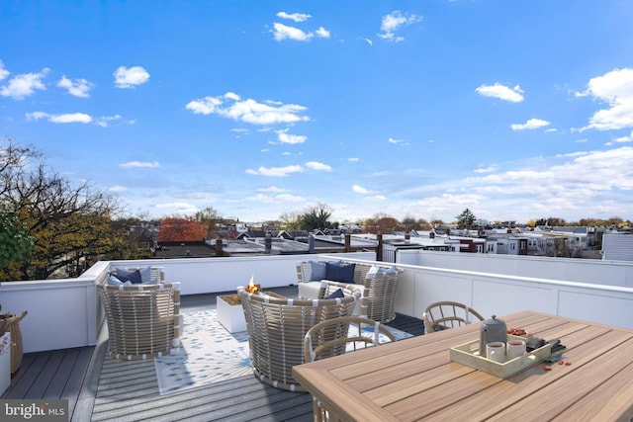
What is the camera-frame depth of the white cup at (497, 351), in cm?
141.3
